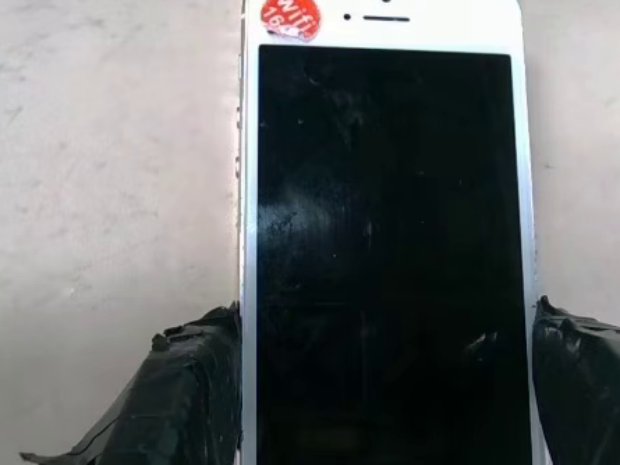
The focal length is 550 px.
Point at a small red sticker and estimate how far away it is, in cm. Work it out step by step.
Position in the image: (289, 16)
Endpoints: (263, 7), (321, 20)
Apparent size = √((321 − 263)² + (20 − 7)²) = 59 px
Real size ≈ 1.1 cm
Distance = focal length × real size ÷ apparent size = 550 × 1.1 ÷ 59 = 10.3 cm
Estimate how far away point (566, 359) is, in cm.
8.5
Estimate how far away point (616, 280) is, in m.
0.122
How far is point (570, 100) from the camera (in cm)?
12.6
